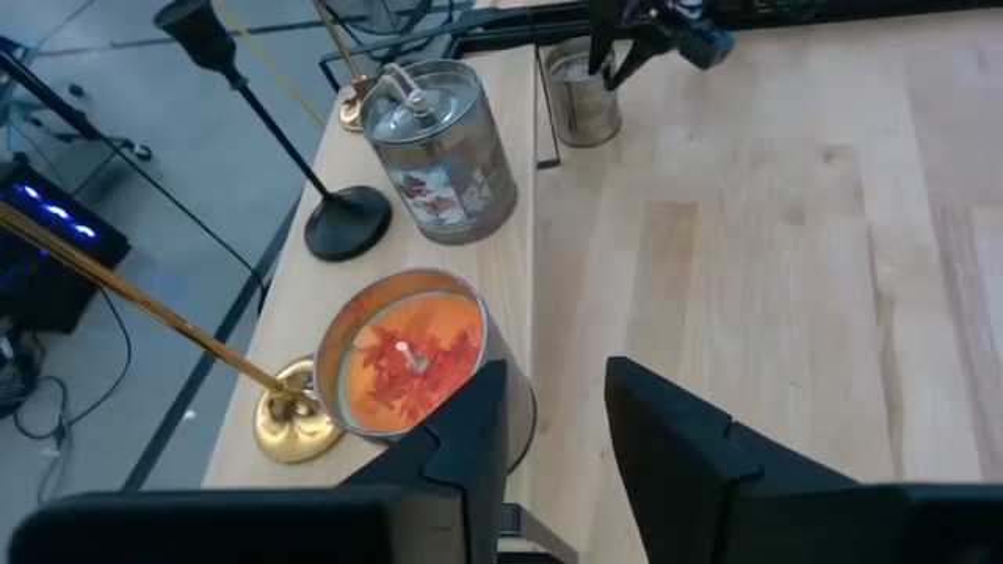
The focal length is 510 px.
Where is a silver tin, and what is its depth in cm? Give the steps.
Location: (436, 146)
Endpoints: (390, 179), (495, 127)
Apparent span = sqrt((495 - 390)**2 + (179 - 127)**2) = 117 px
True span ~ 7.0 cm
Depth = focal length * true span / apparent span = 510 * 7.0 / 117 = 30.5 cm
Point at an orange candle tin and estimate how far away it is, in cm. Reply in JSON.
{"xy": [412, 336], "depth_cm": 21.4}
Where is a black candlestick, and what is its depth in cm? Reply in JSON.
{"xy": [350, 218], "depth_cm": 36.8}
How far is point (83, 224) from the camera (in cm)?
206.7
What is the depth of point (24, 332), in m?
2.064
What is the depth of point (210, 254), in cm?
207.6
